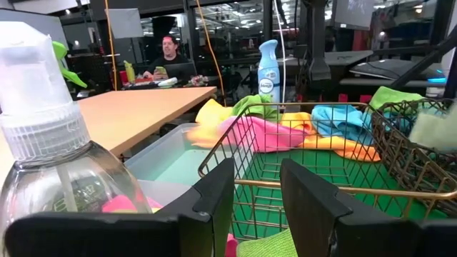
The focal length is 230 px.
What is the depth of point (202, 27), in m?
3.436
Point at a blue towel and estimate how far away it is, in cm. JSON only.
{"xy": [338, 121], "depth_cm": 52.5}
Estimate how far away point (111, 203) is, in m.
0.123
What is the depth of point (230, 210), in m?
0.091
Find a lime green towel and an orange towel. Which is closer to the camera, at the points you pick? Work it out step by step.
Lime green towel: at (275, 245), depth ~ 20.6 cm
Orange towel: at (350, 149), depth ~ 48.1 cm
Compare the depths: 20.6 < 48.1
Closer to the camera: lime green towel
